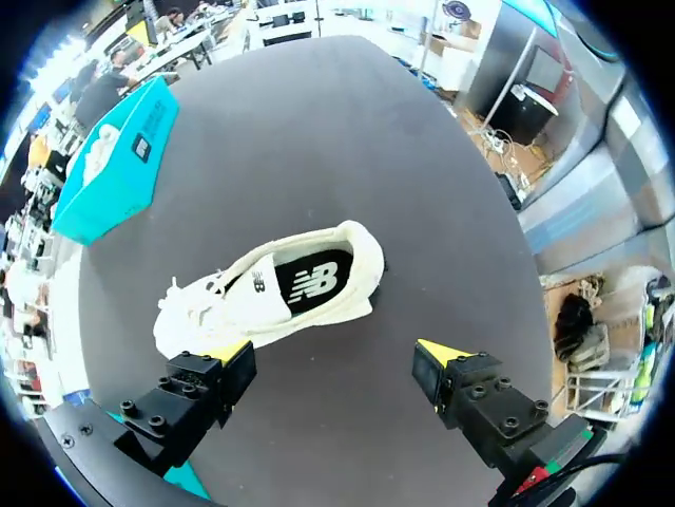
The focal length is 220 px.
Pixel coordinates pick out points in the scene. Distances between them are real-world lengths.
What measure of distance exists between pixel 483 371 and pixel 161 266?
396mm

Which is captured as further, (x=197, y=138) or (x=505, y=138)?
(x=505, y=138)

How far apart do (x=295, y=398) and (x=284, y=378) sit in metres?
0.029

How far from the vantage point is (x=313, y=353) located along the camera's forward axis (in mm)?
246

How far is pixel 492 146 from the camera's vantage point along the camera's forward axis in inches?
51.66

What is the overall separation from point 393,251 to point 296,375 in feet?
0.641

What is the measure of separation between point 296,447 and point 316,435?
35mm

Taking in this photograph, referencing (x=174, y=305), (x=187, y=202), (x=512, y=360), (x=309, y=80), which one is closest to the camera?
(x=174, y=305)

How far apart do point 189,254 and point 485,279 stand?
1.429 ft

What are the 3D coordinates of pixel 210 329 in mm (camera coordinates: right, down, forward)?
(-118, 66, 179)

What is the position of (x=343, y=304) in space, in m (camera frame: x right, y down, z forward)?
(0.006, 0.037, 0.179)

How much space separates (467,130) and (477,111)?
31.6cm

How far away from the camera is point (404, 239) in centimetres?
28.4

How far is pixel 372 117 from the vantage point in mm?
354

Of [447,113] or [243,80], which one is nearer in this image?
[447,113]

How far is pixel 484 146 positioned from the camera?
131.6 cm

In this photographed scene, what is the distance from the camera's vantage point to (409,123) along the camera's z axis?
0.351m

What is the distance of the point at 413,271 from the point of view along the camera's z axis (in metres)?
0.272

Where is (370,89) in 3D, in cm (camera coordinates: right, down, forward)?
(7.8, -37.5, 38.5)

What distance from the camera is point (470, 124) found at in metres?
1.371

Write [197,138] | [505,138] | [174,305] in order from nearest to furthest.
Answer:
[174,305]
[197,138]
[505,138]

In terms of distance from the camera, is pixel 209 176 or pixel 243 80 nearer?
pixel 209 176

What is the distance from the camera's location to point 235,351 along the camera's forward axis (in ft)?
0.279
